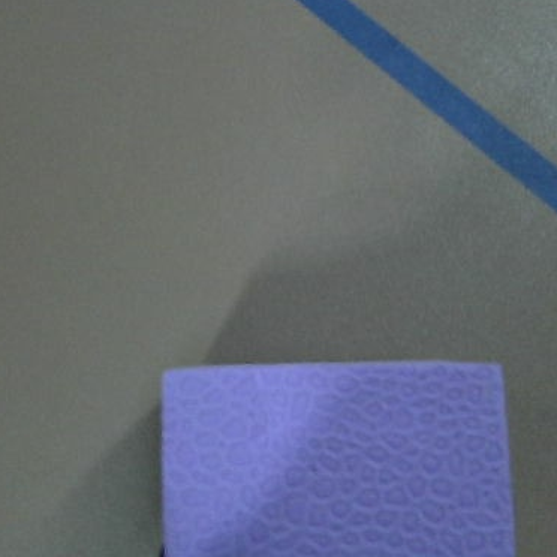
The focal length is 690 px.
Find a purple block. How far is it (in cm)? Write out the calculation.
Position in the image: (367, 458)
Endpoints: (163, 459), (508, 459)
Size in the image = 508 - 163 = 345 px
Physical size ≈ 6.6 cm
Depth = focal length · physical size / size in the image = 690 · 6.6 / 345 = 13.2 cm
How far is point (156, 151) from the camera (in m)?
0.207
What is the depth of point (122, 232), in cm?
20.2
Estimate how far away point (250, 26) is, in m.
0.215
